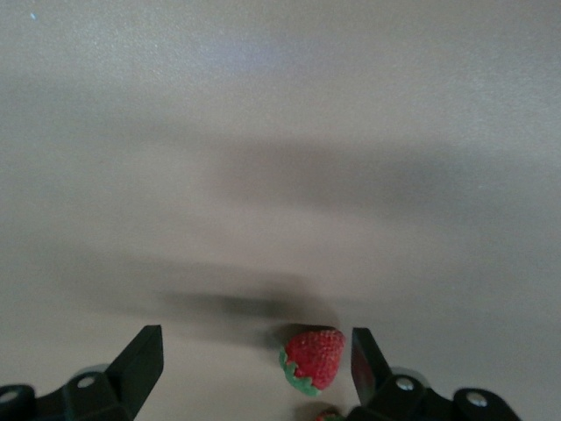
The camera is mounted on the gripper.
How far does the camera sit from the surface at 365,359? [centimetres] Just the number.
12.2

how far is the surface at 265,103 from the surface at 304,338 in real life
[centimetres] Just the number.
12.1

Which one is more in the foreground, the surface at 141,76 or the surface at 429,341?
surface at 141,76

What's the camera depth reading for the surface at 245,256? [centimetres] Just the number.
17.8

Are the camera and the surface at 265,103 separated by more than 10 cm? Return a boolean.
true

Need depth of the surface at 304,338 from the camera. [centimetres] Just the number.
17.9

